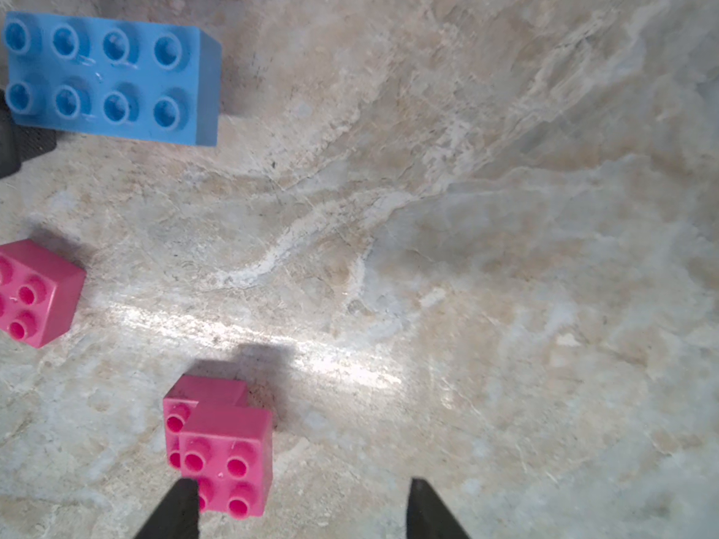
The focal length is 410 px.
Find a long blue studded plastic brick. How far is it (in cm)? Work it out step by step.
Location: (99, 75)
Opposite edges: (8, 68), (219, 88)
Size in pixels = sqrt((219 - 8)**2 + (88 - 68)**2) = 212 px
Real size ~ 6.7 cm
Depth = focal length * real size / size in pixels = 410 * 6.7 / 212 = 13.0 cm
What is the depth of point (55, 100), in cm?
13.0
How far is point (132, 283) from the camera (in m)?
0.185
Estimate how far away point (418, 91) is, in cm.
15.1
